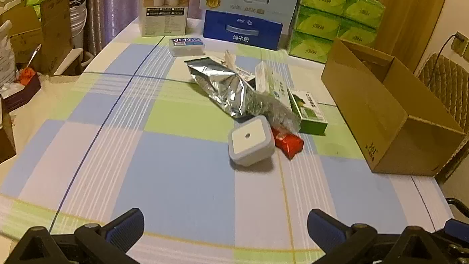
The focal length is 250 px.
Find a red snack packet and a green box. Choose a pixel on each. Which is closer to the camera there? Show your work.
Red snack packet: at (288, 142), depth ≈ 39.6 cm
Green box: at (316, 22), depth ≈ 63.3 cm
Compare the depths: 39.6 < 63.3
Closer: red snack packet
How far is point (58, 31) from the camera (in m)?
1.022
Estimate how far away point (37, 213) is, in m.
0.245
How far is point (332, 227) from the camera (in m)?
0.106
